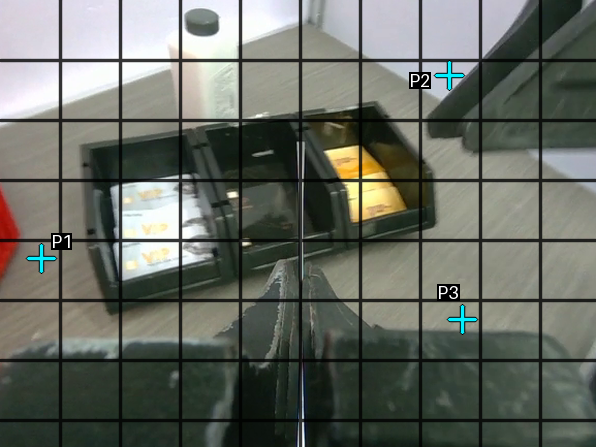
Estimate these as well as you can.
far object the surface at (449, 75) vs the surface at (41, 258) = surface at (449, 75)
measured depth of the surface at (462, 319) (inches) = 17
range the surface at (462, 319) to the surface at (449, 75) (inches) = 18
